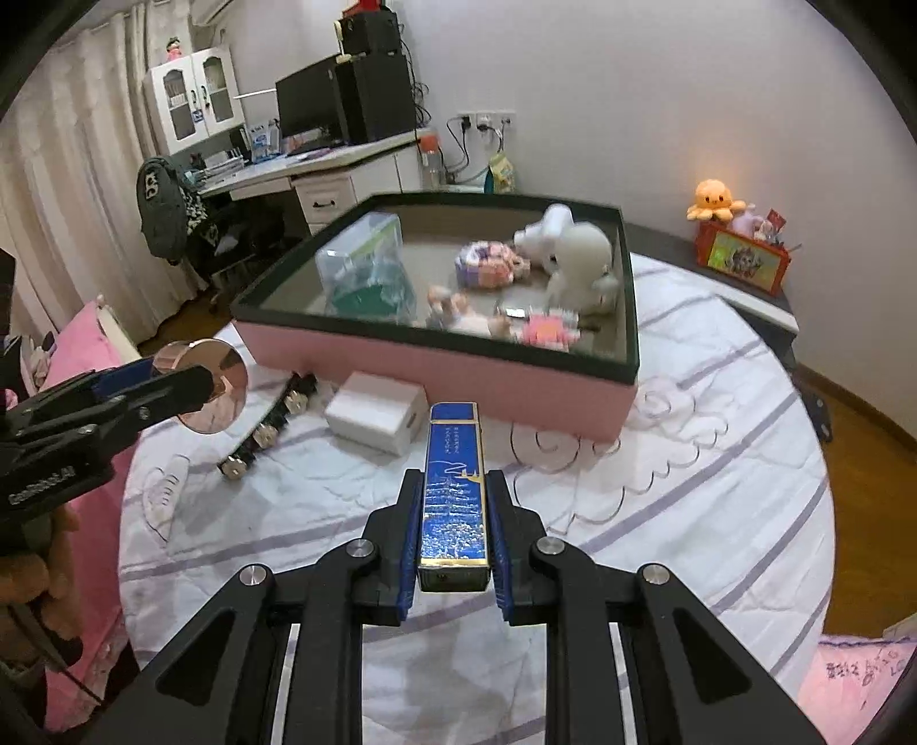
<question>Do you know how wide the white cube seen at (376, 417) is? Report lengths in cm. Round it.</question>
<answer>5 cm.</answer>
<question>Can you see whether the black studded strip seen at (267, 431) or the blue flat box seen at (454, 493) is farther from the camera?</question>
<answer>The black studded strip.</answer>
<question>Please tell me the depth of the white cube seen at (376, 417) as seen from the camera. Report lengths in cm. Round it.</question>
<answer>19 cm.</answer>
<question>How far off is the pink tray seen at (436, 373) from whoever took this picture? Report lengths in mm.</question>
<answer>191 mm.</answer>
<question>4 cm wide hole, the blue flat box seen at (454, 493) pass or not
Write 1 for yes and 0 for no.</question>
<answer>1</answer>
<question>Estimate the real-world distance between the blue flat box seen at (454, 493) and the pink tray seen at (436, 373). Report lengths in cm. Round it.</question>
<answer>10 cm.</answer>
